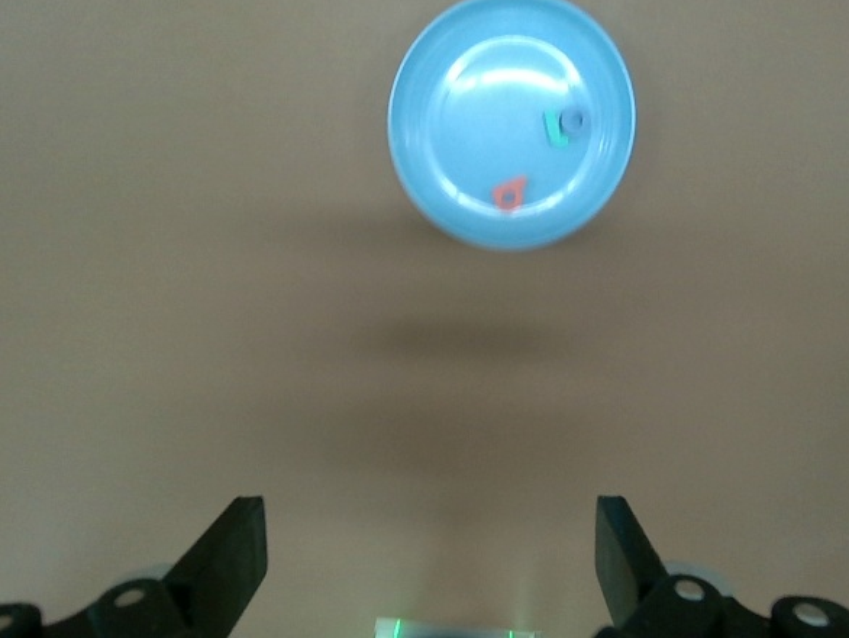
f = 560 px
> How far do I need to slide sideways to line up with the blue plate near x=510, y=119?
4.5 cm to the right
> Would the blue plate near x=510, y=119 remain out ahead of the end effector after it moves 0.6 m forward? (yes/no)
No
